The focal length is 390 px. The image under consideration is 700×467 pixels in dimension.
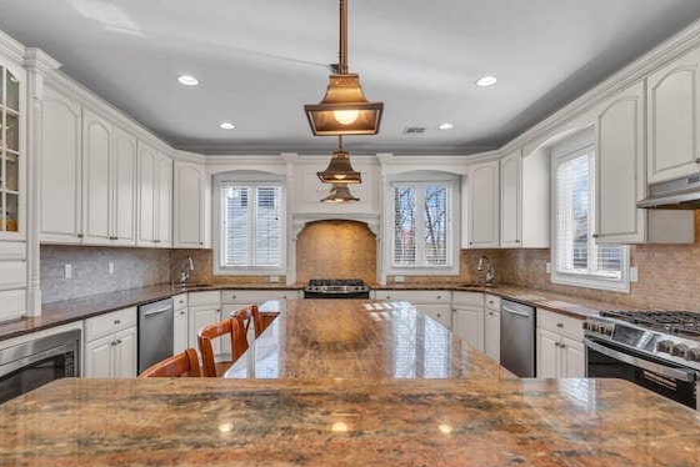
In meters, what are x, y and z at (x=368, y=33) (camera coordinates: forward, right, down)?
(2.35, 0.10, -1.18)

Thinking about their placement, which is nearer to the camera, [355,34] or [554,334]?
[355,34]

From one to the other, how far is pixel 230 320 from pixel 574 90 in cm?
314

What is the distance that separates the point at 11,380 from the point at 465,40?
3101mm

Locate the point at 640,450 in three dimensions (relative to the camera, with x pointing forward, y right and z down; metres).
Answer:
(0.53, 0.39, 0.29)

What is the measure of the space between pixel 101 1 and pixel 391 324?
2.24 meters

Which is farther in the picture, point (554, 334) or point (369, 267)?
point (369, 267)

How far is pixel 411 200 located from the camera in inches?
189

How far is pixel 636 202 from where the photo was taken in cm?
249

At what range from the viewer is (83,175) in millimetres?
2800

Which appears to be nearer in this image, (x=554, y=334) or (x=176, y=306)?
(x=554, y=334)

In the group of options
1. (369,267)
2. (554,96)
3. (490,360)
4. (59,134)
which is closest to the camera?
(490,360)

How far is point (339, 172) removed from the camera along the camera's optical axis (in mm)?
2408

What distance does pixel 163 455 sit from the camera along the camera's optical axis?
1.62 ft

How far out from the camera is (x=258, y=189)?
187 inches

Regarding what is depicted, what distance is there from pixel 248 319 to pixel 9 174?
5.20 feet

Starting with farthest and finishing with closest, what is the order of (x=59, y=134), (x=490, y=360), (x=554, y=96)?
1. (x=554, y=96)
2. (x=59, y=134)
3. (x=490, y=360)

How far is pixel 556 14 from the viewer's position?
86.1 inches

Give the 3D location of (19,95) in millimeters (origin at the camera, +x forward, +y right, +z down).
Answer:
(2207, -1912, -797)

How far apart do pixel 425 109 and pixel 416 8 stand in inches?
56.6

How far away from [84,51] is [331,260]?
319 centimetres

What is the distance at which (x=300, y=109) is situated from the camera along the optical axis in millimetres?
3462

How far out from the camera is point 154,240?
3.83 metres
